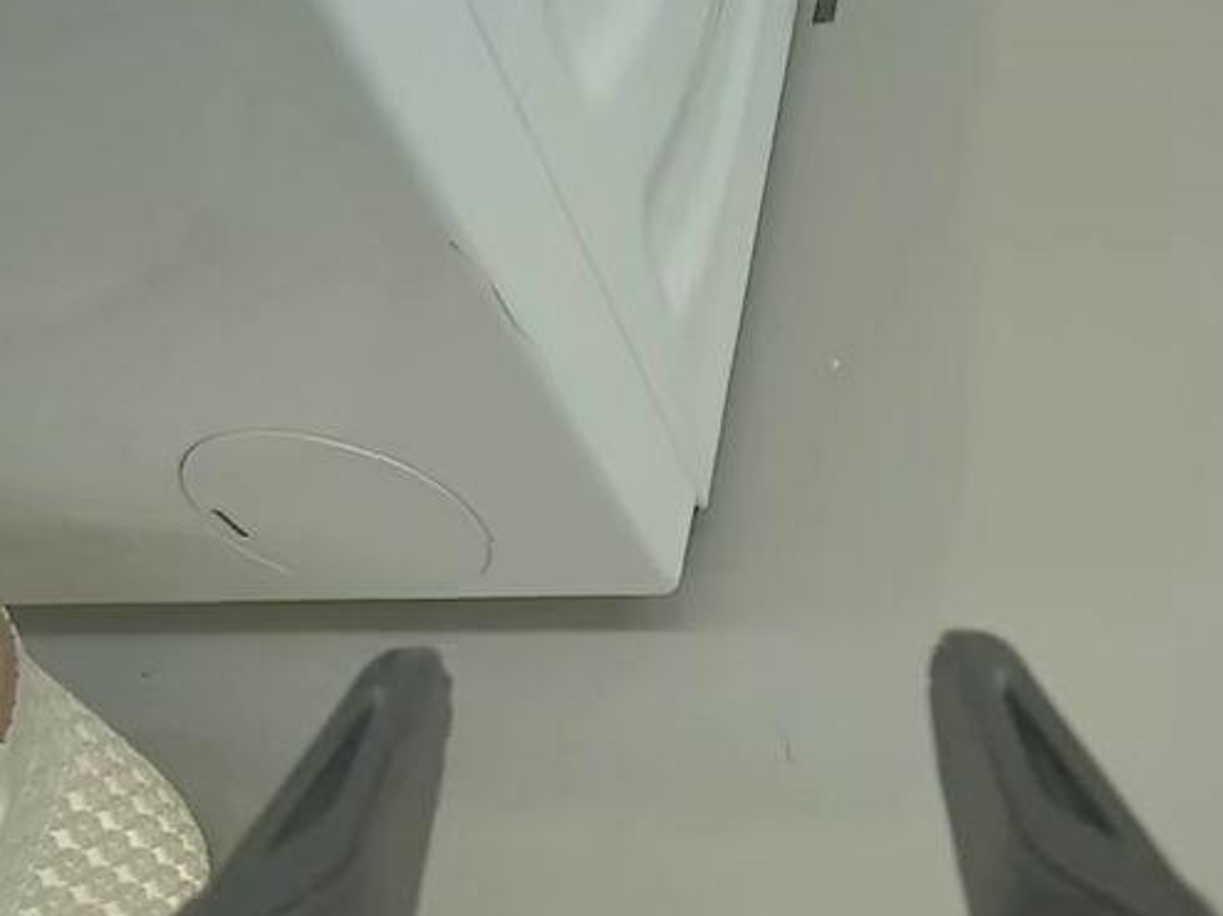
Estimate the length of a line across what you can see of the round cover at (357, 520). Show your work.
Real span: about 10.9 cm
Opposite edges: (183, 469), (489, 560)
Apparent span = sqrt((489 - 183)^2 + (560 - 469)^2) = 319 px
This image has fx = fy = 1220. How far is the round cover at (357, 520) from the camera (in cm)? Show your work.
Distance from the camera = focal length * real span / apparent span = 1220 * 10.9 / 319 = 41.7 cm
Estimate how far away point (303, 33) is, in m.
0.255
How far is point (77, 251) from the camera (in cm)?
32.6
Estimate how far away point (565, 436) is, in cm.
37.0
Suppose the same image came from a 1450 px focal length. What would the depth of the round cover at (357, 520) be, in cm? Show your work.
Distance from the camera = focal length * real span / apparent span = 1450 * 10.9 / 319 = 49.5 cm
